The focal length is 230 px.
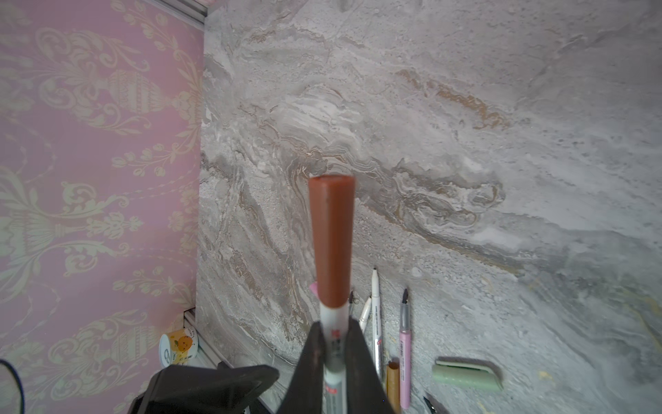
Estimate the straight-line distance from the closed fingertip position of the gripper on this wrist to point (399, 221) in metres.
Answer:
0.18

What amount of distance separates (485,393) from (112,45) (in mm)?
793

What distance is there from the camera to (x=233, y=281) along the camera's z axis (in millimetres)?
483

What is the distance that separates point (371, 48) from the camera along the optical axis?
27.6 centimetres

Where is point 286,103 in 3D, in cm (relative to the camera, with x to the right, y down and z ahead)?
(-7.5, -14.7, 37.0)

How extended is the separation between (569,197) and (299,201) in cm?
29.3

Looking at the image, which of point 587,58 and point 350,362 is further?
point 587,58

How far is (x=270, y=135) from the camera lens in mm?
397

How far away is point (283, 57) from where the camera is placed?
37.2 centimetres

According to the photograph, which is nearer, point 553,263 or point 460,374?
point 553,263

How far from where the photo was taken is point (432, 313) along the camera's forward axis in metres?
0.24

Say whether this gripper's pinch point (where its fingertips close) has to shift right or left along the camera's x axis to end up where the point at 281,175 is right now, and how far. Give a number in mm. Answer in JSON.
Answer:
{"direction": "left", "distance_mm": 84}

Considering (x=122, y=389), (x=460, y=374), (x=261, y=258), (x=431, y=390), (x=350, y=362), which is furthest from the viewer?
(x=122, y=389)

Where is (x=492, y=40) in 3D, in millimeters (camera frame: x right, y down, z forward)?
(140, -133, 204)

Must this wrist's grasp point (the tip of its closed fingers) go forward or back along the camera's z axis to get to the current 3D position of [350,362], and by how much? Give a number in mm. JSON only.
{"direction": "back", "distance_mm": 23}

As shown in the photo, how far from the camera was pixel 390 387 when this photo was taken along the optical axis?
0.26 metres

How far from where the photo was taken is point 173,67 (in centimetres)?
55.6

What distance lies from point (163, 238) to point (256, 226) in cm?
33.3

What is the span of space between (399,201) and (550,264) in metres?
0.13

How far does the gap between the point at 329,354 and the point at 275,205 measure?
328 mm

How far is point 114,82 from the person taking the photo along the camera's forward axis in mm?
481

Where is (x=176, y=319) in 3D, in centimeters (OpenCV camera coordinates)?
(-43.1, 30.4, 63.9)

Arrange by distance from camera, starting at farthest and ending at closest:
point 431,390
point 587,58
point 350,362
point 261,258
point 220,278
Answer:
point 220,278, point 261,258, point 431,390, point 587,58, point 350,362

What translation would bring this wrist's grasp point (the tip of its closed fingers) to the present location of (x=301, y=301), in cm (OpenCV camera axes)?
(-4.7, 9.4, 26.5)

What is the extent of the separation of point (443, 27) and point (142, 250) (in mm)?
708

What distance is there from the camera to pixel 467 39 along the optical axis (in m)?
0.22

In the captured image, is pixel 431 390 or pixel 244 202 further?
pixel 244 202
